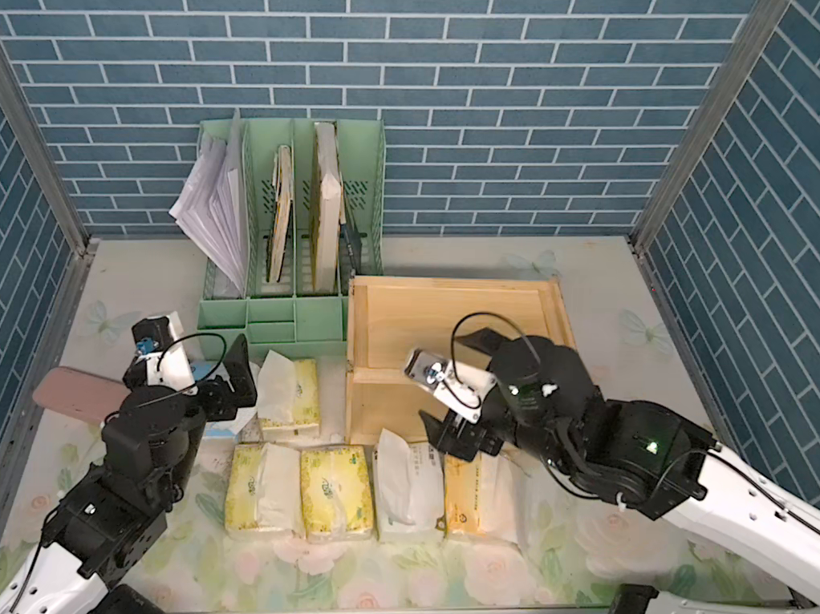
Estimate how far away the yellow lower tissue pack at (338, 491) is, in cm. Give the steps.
Real size: about 10.3 cm
Endpoints: (302, 491), (374, 491)
Size in the image = 374 - 302 = 72 px
Focal length: about 590 px
Distance from the camera = focal length * real size / size in the image = 590 * 10.3 / 72 = 84.4 cm
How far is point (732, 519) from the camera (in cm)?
43.8
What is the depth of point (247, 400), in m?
0.672
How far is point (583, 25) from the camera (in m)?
0.928
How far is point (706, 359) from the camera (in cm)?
107.8
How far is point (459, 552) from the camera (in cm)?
84.0
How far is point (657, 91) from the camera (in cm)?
101.7
